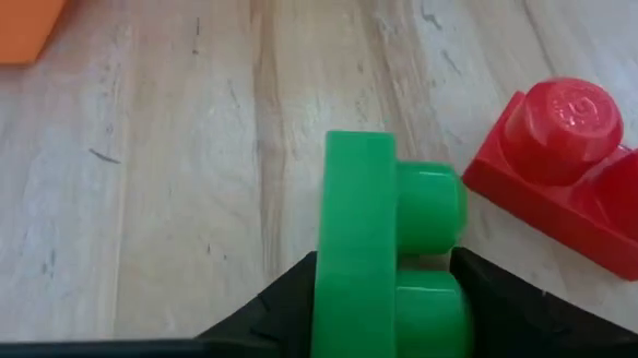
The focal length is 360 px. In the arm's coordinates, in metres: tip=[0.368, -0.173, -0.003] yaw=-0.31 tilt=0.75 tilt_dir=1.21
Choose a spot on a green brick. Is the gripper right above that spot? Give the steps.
Green brick: pixel (388, 263)
Spot straight below the gripper: (385, 261)
Gap right in the image ≈ -0.002 m
Gap up in the image ≈ -0.006 m
Image right, in the arm's axes = (cos(yaw), sin(yaw)) = (cos(-0.31), sin(-0.31)) = (0.952, -0.305)
Image up, in the arm's axes = (-sin(yaw), cos(yaw)) = (0.305, 0.952)
Move = gap right * image right + gap up * image up = -0.002 * (0.952, -0.305) + (-0.006) * (0.305, 0.952) = (-0.004, -0.005) m
Goal = tip + move = (0.368, -0.173) + (-0.004, -0.005) = (0.364, -0.178) m
Length of the move = sqrt((-0.004)^2 + (-0.005)^2) = 0.006 m
Lined up (within 0.02 m)? 0.006 < 0.02, so yes
